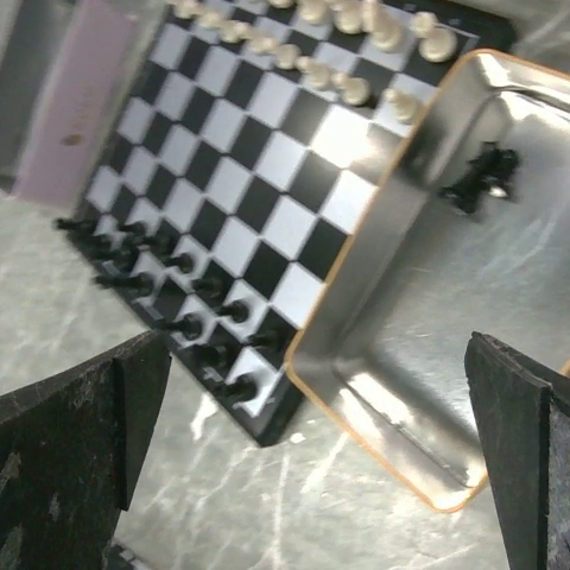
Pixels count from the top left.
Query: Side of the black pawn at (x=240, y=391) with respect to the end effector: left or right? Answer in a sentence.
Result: I'm going with left.
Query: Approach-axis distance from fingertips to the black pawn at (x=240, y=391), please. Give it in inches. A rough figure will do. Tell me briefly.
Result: Close to 3 inches.
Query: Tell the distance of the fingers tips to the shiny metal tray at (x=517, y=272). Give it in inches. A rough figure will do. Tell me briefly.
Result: Something like 6 inches.
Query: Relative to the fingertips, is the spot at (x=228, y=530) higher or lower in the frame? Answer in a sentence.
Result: In the frame, the spot at (x=228, y=530) appears lower than the fingertips.
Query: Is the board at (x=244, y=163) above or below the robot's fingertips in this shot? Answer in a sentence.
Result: The board at (x=244, y=163) appears above the robot's fingertips in the shot.
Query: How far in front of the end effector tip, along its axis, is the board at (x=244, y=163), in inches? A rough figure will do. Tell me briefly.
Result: Still 8 inches.
